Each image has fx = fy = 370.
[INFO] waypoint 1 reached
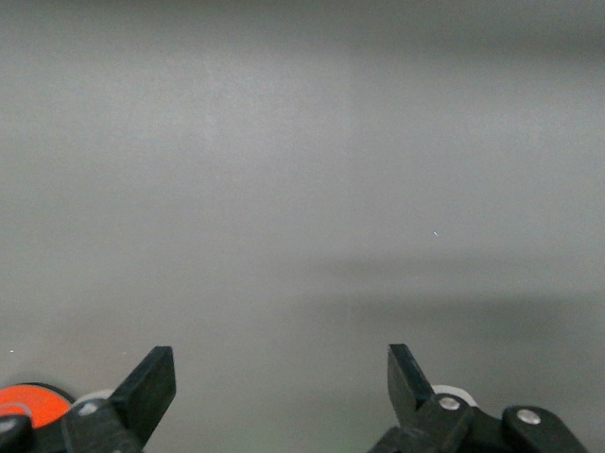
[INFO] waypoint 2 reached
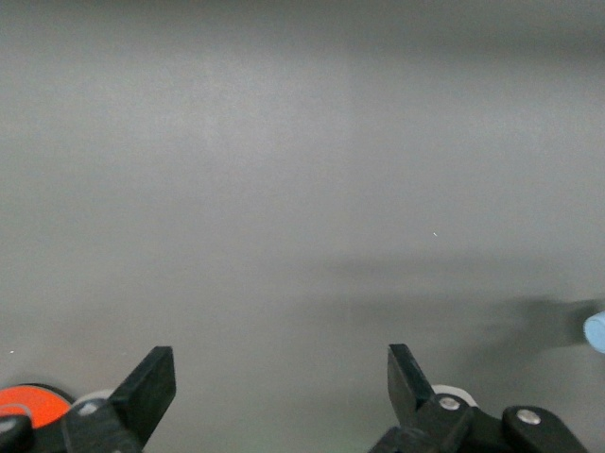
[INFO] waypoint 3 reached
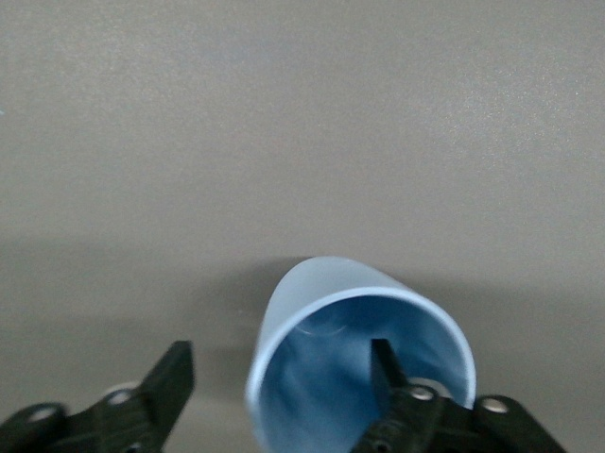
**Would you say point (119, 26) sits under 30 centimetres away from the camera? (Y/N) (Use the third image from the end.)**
N

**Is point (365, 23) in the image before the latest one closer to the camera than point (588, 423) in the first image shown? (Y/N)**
Y

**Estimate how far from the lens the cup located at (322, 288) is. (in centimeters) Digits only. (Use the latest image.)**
14.9

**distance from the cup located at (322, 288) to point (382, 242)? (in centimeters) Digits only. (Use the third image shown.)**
8.6

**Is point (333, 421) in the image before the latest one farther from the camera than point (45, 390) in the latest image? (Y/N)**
Y

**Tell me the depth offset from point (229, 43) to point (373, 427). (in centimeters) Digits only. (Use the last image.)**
-11.3

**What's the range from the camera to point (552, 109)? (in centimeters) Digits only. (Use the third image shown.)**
22.1

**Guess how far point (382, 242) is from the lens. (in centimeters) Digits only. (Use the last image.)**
22.3

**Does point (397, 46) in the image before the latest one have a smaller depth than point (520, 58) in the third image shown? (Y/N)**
N

